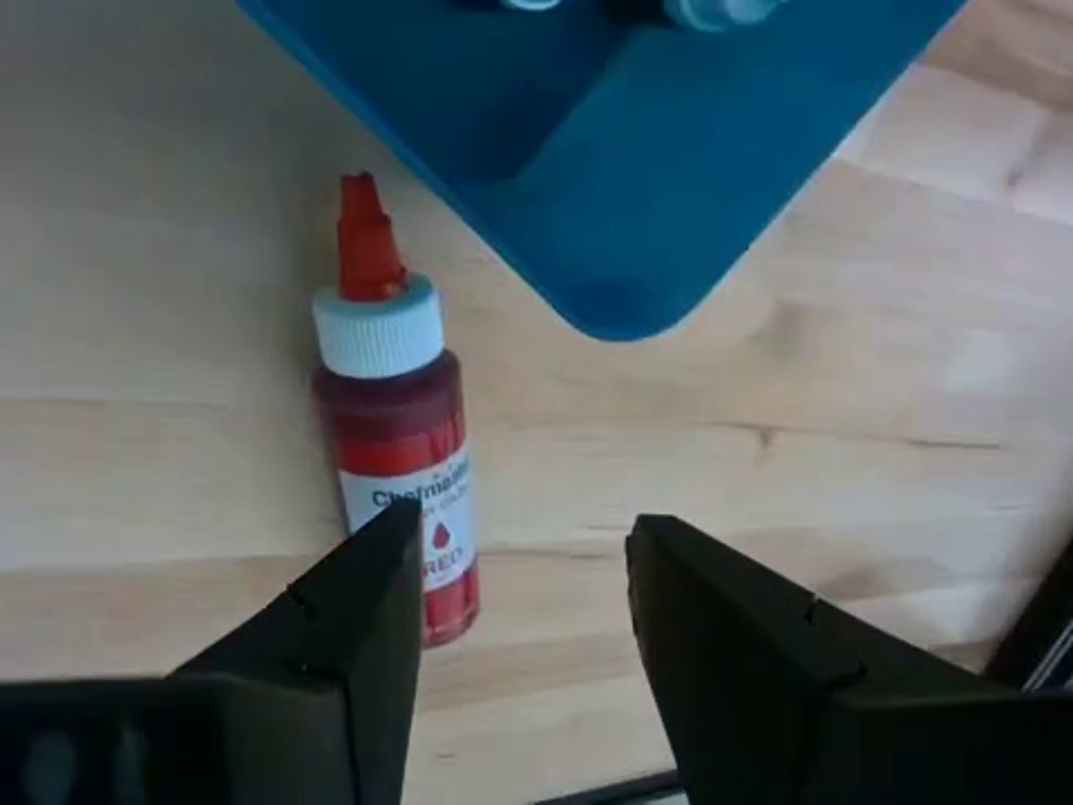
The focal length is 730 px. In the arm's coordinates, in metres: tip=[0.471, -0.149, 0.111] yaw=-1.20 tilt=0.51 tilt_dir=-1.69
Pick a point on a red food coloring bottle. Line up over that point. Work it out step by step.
Red food coloring bottle: pixel (390, 376)
Spot straight below the gripper: (393, 362)
Offset right in the picture ~ -0.001 m
Offset up in the picture ~ -0.004 m
Picture right, in the arm's axes = (cos(yaw), sin(yaw)) = (cos(-1.20), sin(-1.20)) = (0.362, -0.932)
Picture up, in the arm's axes = (-sin(yaw), cos(yaw)) = (0.932, 0.362)
Move = offset right * picture right + offset up * picture up = -0.001 * (0.362, -0.932) + (-0.004) * (0.932, 0.362) = (-0.004, -0.001) m
Goal = tip + move = (0.471, -0.149) + (-0.004, -0.001) = (0.467, -0.150) m
Distance to move = sqrt((-0.004)**2 + (-0.001)**2) = 0.004 m
Lined up before the move (within 0.02 m)? 0.004 < 0.02, so yes
